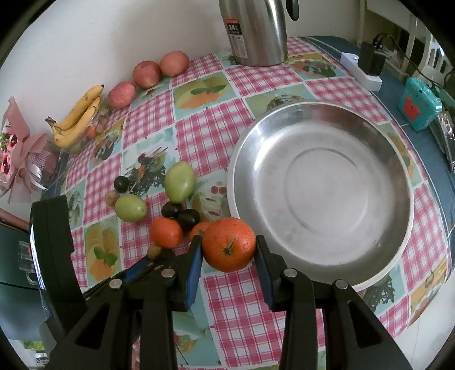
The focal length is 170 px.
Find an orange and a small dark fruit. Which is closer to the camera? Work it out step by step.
Orange: pixel (228, 240), depth ≈ 10.4 cm
Small dark fruit: pixel (169, 211), depth ≈ 20.4 cm
Comparison: 10.4 < 20.4
Closer to the camera: orange
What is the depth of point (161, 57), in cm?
33.8
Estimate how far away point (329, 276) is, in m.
0.14
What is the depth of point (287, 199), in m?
0.19
